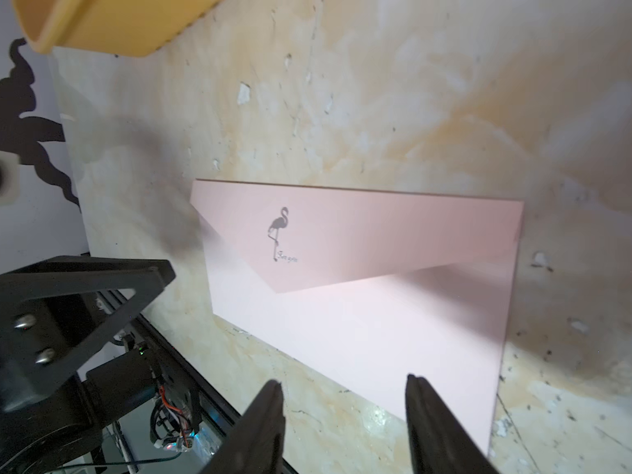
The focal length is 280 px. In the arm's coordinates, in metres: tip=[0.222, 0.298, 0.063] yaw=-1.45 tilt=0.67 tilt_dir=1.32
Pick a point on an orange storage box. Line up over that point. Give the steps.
Orange storage box: pixel (129, 28)
Going straight down, the gripper lands at: (408, 328)
Gap right in the image ≈ -0.173 m
Gap up in the image ≈ 0.147 m
Image right, in the arm's axes = (cos(yaw), sin(yaw)) = (cos(-1.45), sin(-1.45)) = (0.121, -0.993)
Image up, in the arm's axes = (-sin(yaw), cos(yaw)) = (0.993, 0.121)
Move = gap right * image right + gap up * image up = -0.173 * (0.121, -0.993) + 0.147 * (0.993, 0.121) = (0.125, 0.190) m
Target = tip + move = (0.222, 0.298) + (0.125, 0.190) = (0.347, 0.488) m
Distance to move = sqrt(0.125^2 + 0.190^2) = 0.227 m
Already lined up (within 0.02 m)? 0.227 >= 0.02, so no
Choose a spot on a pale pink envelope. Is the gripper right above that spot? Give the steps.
Pale pink envelope: pixel (369, 281)
Going straight down, the gripper lands at: (408, 328)
Gap right in the image ≈ -0.022 m
Gap up in the image ≈ 0.018 m
Image right, in the arm's axes = (cos(yaw), sin(yaw)) = (cos(-1.45), sin(-1.45)) = (0.121, -0.993)
Image up, in the arm's axes = (-sin(yaw), cos(yaw)) = (0.993, 0.121)
Move = gap right * image right + gap up * image up = -0.022 * (0.121, -0.993) + 0.018 * (0.993, 0.121) = (0.015, 0.024) m
Target = tip + move = (0.222, 0.298) + (0.015, 0.024) = (0.237, 0.322) m
Distance to move = sqrt(0.015^2 + 0.024^2) = 0.028 m
Lined up (within 0.02 m)? 0.028 >= 0.02, so no
